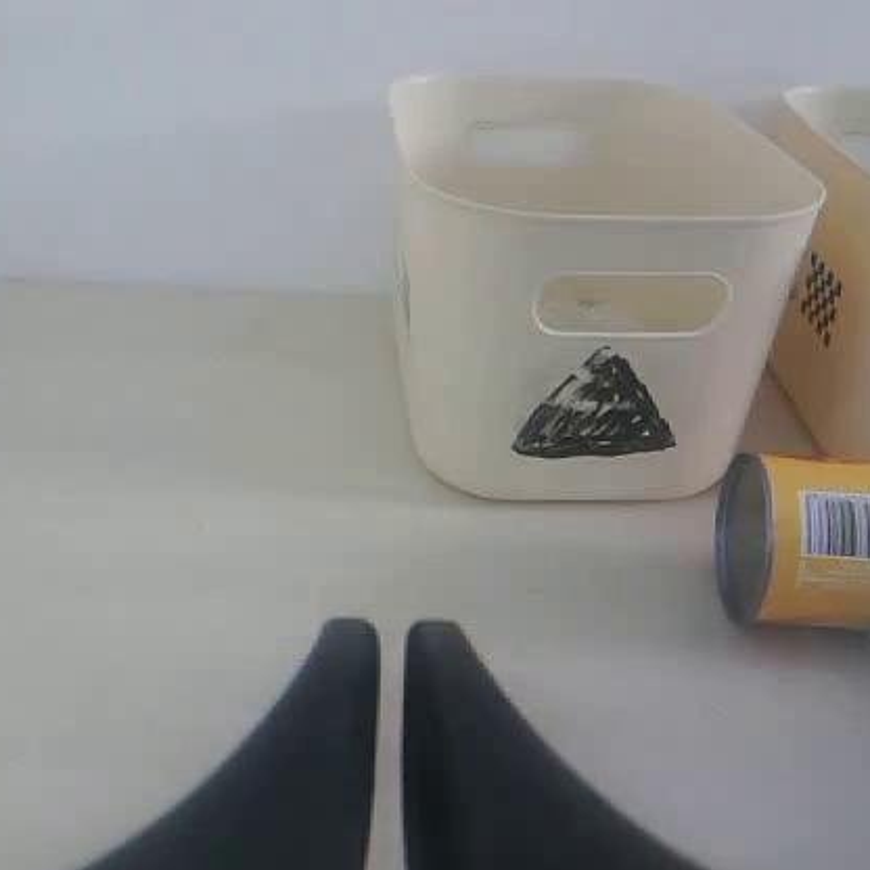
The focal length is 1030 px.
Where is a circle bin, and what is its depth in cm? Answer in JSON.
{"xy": [603, 235], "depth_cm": 40.3}
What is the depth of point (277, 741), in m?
0.086
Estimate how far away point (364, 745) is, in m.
0.085
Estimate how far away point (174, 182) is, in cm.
66.2
